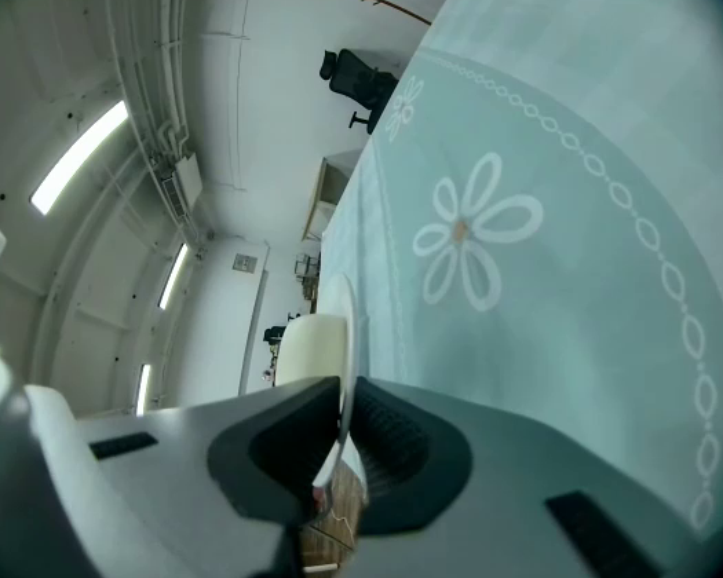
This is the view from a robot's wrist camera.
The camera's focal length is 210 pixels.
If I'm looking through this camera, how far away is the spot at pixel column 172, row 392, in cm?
270.8
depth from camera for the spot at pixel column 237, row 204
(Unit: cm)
334.9
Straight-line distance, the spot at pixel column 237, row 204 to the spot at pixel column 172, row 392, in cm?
373.3
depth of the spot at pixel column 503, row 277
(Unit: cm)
14.0
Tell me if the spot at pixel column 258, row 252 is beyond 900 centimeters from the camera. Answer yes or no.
No.
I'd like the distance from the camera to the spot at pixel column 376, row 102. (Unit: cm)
170.7
